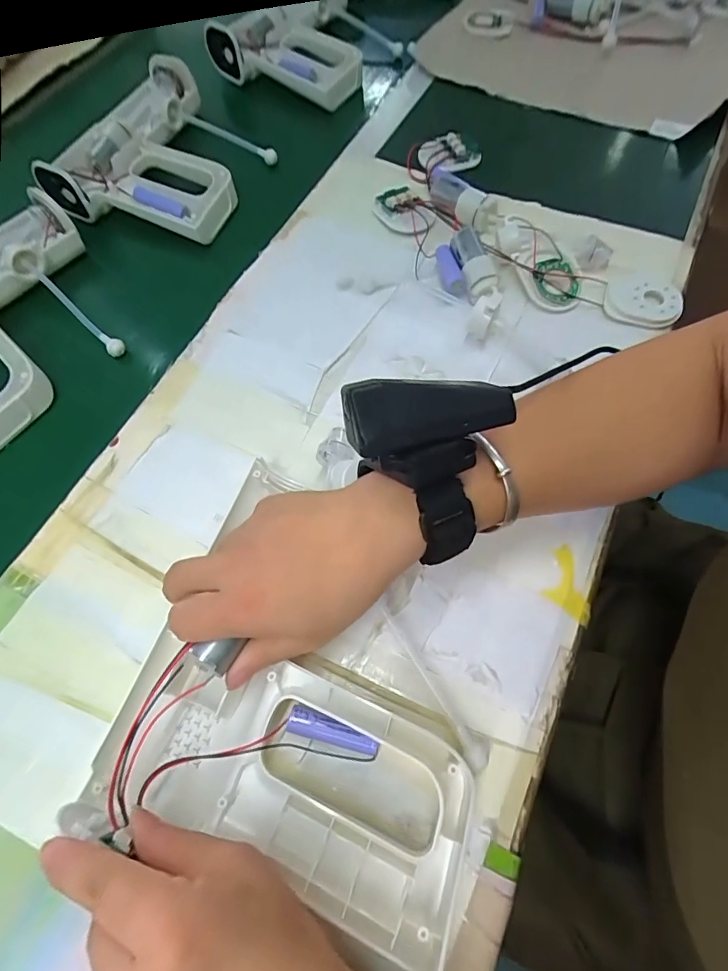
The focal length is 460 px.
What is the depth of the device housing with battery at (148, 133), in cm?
48.1
